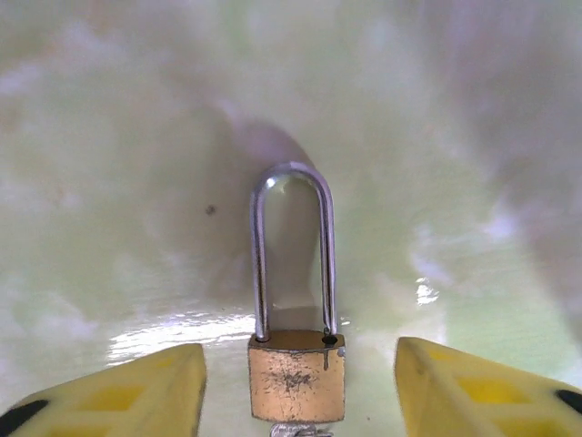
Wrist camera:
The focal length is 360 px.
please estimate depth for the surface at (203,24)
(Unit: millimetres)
96mm
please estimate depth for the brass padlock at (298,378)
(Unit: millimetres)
105mm
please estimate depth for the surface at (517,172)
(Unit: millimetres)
102mm
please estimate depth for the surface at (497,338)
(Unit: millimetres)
114mm
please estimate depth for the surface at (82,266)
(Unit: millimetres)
115mm
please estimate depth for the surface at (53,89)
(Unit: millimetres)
102mm
